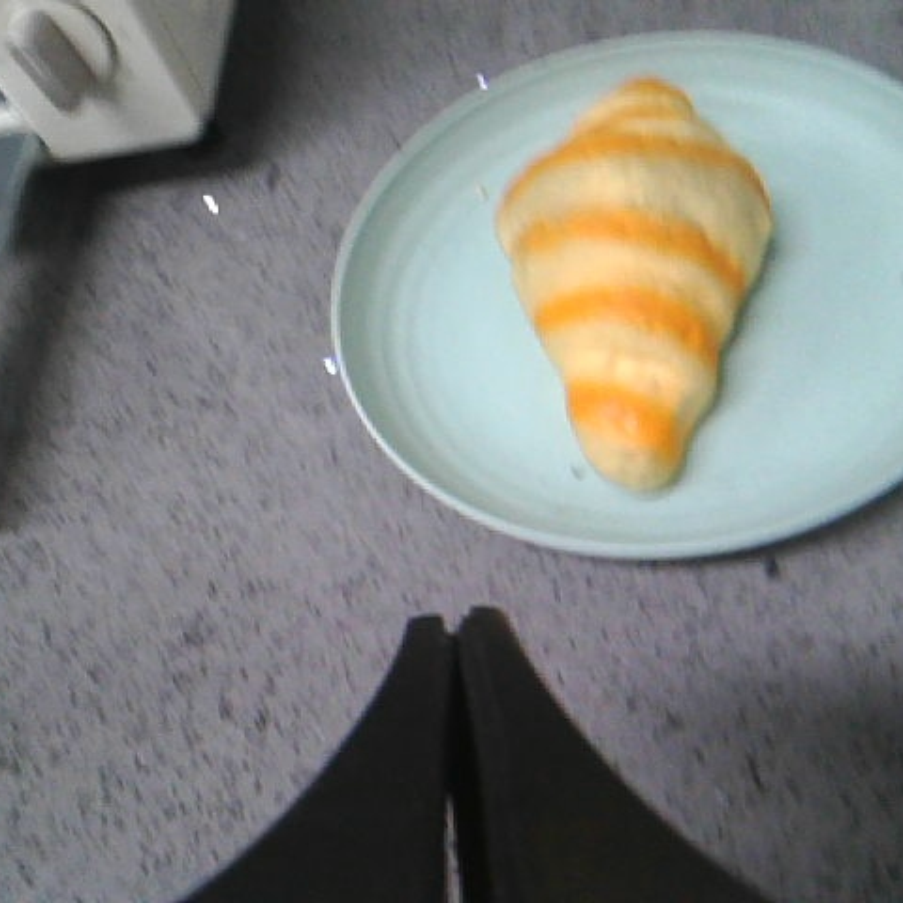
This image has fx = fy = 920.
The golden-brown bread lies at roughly 26.1 cm from the camera.
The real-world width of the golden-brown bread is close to 7.8 cm.
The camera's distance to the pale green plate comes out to 26.4 cm.
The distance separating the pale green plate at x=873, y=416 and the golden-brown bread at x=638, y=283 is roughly 7.7 cm.
